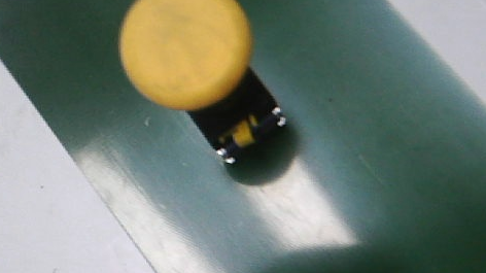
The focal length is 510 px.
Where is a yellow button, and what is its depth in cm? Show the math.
Pixel: (185, 33)
Endpoints: (119, 44), (251, 44)
Size in pixels = 251 - 119 = 132 px
Physical size: about 3.7 cm
Distance from the camera = focal length * physical size / size in pixels = 510 * 3.7 / 132 = 14.3 cm
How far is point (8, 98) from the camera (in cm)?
30.0
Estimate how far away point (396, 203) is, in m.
0.201
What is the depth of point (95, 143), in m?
0.217
